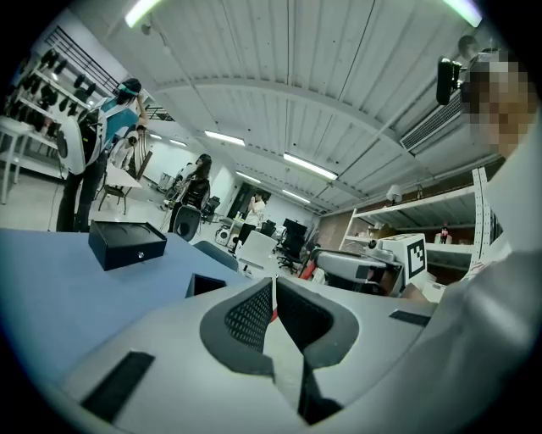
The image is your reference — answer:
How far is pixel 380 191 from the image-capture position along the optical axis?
101.26 inches

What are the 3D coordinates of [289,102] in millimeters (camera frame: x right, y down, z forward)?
(275, -1784, 1617)

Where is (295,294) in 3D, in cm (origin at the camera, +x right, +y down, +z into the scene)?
(1.6, 5.2, 7.5)

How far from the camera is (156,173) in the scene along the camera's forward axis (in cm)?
404.9

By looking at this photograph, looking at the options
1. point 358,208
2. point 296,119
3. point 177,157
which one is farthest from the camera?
point 177,157

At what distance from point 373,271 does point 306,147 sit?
2.974 m

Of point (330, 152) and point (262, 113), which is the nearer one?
point (262, 113)

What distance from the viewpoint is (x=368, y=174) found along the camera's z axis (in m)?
2.282

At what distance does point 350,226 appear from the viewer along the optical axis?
82.96 inches

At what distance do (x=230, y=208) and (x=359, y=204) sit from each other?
4.212m

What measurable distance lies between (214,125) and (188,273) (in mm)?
3917

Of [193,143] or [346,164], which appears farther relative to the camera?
[193,143]

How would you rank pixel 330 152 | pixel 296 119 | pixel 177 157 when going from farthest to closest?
pixel 177 157, pixel 330 152, pixel 296 119

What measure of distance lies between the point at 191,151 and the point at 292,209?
4651 millimetres

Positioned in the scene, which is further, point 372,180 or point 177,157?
point 177,157

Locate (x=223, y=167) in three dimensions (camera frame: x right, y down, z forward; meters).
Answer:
(-1.837, -1.844, 4.494)

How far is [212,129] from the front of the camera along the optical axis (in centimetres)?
317.9

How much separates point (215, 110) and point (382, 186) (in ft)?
13.913

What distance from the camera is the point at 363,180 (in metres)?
2.568

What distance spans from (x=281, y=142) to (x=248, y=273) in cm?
297.5

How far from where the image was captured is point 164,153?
405.9cm

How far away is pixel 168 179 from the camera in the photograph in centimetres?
420.6

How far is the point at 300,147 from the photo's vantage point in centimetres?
264.5
